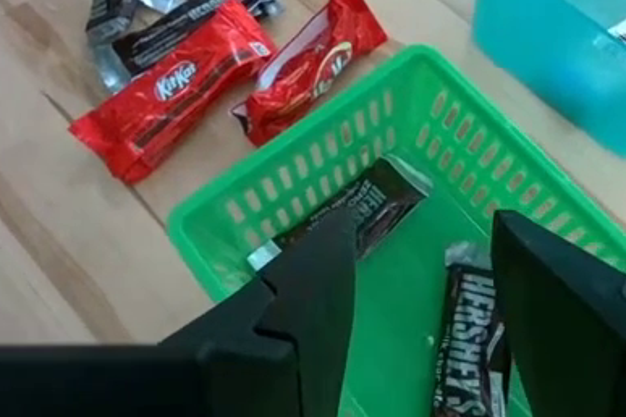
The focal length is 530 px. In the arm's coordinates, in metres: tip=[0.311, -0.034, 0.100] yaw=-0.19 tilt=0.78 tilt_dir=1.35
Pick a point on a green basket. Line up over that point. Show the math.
Green basket: at (437, 126)
Where the gripper would land: (406, 309)
Error right in the image ≈ 0.012 m
Error up in the image ≈ 0.069 m
Image right, in the arm's axes = (cos(yaw), sin(yaw)) = (cos(-0.19), sin(-0.19)) = (0.982, -0.189)
Image up, in the arm's axes = (-sin(yaw), cos(yaw)) = (0.189, 0.982)
Move = error right × image right + error up × image up = 0.012 × (0.982, -0.189) + 0.069 × (0.189, 0.982) = (0.025, 0.065) m
Target = tip + move = (0.311, -0.034) + (0.025, 0.065) = (0.336, 0.031) m
Distance to move = √(0.025² + 0.065²) = 0.070 m
Lined up before moving (within 0.02 m)? 0.070 ≥ 0.02, so no
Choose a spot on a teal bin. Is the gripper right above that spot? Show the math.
Teal bin: at (557, 99)
Where the gripper would land: (406, 309)
Error right in the image ≈ 0.073 m
Error up in the image ≈ 0.097 m
Image right, in the arm's axes = (cos(yaw), sin(yaw)) = (cos(-0.19), sin(-0.19)) = (0.982, -0.189)
Image up, in the arm's axes = (-sin(yaw), cos(yaw)) = (0.189, 0.982)
Move = error right × image right + error up × image up = 0.073 × (0.982, -0.189) + 0.097 × (0.189, 0.982) = (0.090, 0.081) m
Target = tip + move = (0.311, -0.034) + (0.090, 0.081) = (0.401, 0.047) m
Distance to move = √(0.090² + 0.081²) = 0.121 m
Lined up (within 0.02 m)? 0.121 ≥ 0.02, so no
